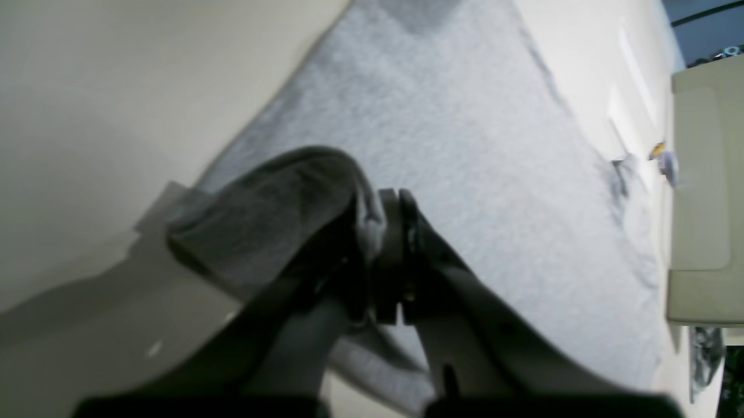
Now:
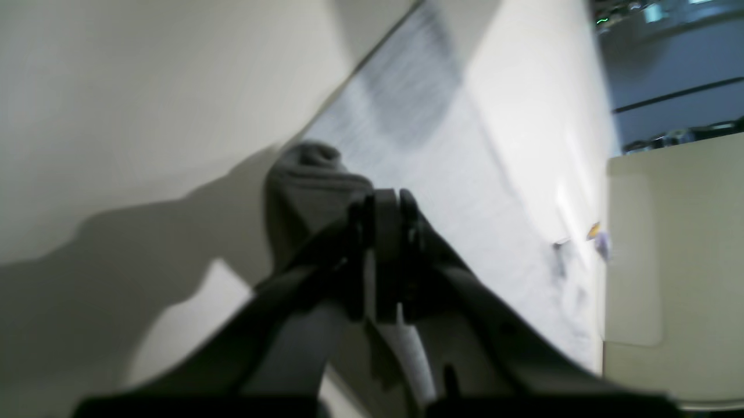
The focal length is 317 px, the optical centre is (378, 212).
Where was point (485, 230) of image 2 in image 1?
[523, 133]
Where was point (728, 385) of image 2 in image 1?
out of view
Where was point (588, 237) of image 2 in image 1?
[650, 156]
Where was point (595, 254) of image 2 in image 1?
[659, 176]
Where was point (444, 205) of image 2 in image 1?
[473, 101]
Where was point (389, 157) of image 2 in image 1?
[406, 43]
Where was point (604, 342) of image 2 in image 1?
[670, 270]
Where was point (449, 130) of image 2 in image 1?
[475, 20]
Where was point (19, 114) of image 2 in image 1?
out of view
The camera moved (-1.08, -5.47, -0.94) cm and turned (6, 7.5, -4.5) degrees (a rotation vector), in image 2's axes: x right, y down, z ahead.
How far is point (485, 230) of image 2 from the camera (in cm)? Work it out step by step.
In image 1: (523, 133)
Lens distortion: small
With the camera's turn undone = (523, 133) rotated by (-6, -7.5, 4.5) degrees = (477, 180)
Shift in y = 180 − 230 = -50 px
Pixels from centre = 180 − 212 = -32 px
Depth = (focal length × move down − pixels from centre × move ahead) ÷ shift = (317 × (-5.47) − (-32) × (-0.94)) ÷ (-50) = (-1733.99 − 30.08) ÷ (-50) = -1764.07 ÷ (-50) = 35.3 cm
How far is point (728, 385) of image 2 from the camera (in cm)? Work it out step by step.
In image 1: out of view, so can't triangulate
Depth by eye ≈ 52.4 cm
